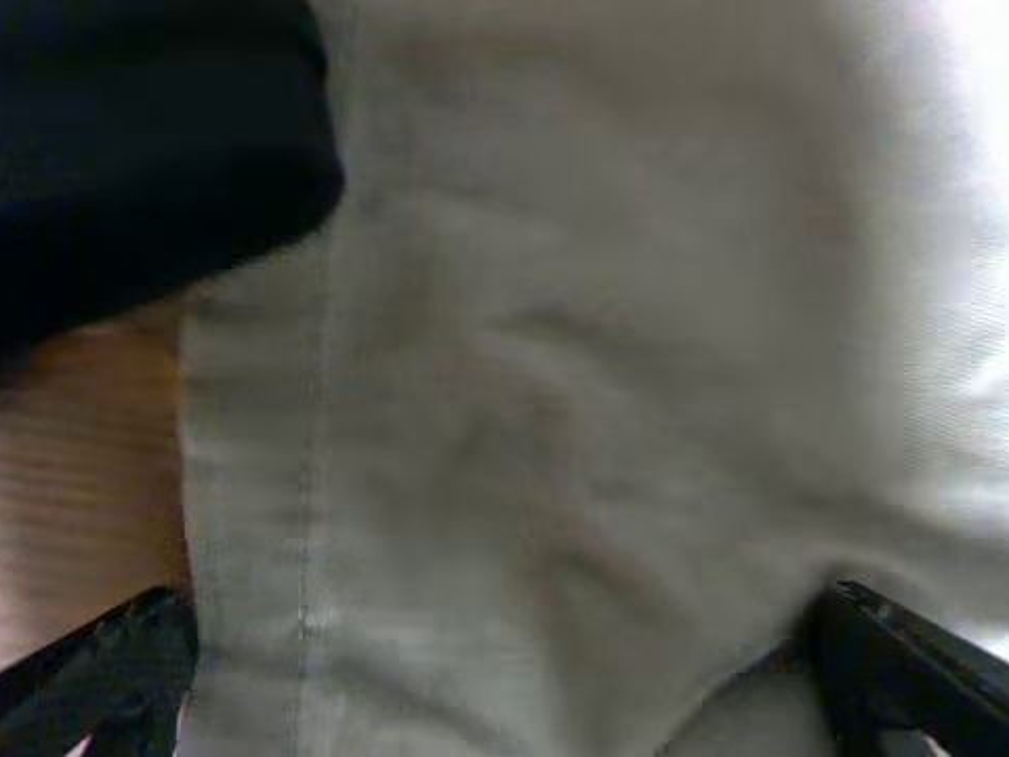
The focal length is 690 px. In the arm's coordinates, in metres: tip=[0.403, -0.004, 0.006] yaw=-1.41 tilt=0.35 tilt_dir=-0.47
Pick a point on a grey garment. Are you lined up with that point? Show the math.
Grey garment: pixel (665, 366)
Spot straight below the gripper: (492, 605)
Offset right in the picture ~ 0.026 m
Offset up in the picture ~ 0.034 m
Picture right, in the arm's axes = (cos(yaw), sin(yaw)) = (cos(-1.41), sin(-1.41)) = (0.160, -0.987)
Picture up, in the arm's axes = (-sin(yaw), cos(yaw)) = (0.987, 0.160)
Move = offset right * picture right + offset up * picture up = 0.026 * (0.160, -0.987) + 0.034 * (0.987, 0.160) = (0.038, -0.020) m
New position = tip + move = (0.403, -0.004) + (0.038, -0.020) = (0.441, -0.024) m
Distance to move = sqrt(0.038**2 + (-0.020)**2) = 0.043 m
Lined up (within 0.02 m)? 0.043 >= 0.02, so no
